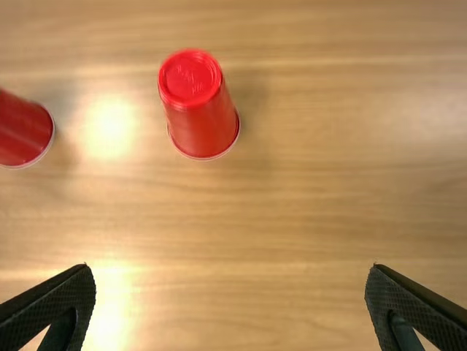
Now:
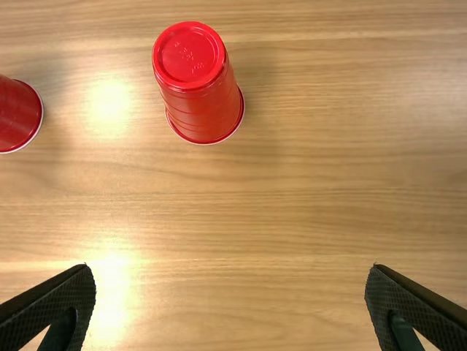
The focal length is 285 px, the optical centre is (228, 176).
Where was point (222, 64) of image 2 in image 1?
[219, 85]
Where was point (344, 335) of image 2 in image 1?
[338, 340]
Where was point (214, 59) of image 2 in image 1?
[212, 81]
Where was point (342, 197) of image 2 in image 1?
[332, 207]
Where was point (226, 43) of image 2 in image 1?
[223, 68]
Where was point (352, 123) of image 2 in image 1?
[339, 139]
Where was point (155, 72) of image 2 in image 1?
[160, 92]
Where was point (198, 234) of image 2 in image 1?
[196, 243]
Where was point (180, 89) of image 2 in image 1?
[181, 106]
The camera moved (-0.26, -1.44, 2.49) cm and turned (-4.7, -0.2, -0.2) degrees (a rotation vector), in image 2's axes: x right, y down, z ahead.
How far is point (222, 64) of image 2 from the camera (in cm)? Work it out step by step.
Same point in image 1: (219, 85)
Lens distortion: small
With the camera's turn undone = (219, 85) rotated by (4.7, 0.2, 0.2) degrees = (220, 58)
Disparity in y = 58 - 64 = -6 px, too small to triangulate
Depth by eye ~ 23.6 cm
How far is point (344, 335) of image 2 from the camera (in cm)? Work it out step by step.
Same point in image 1: (338, 340)
Lens distortion: small
With the camera's turn undone = (338, 340) rotated by (4.7, 0.2, 0.2) degrees = (334, 311)
Disparity in y = 311 - 335 = -24 px
Pixels from centre = 311 - 176 = 135 px
Depth = (focal length * move down - pixels from centre * move ahead) / disparity = (285 * (-1.44) - 135 * 2.49) / (-24) = (-410.4 - 336.15) / (-24) = -746.55 / (-24) = 31.1 cm
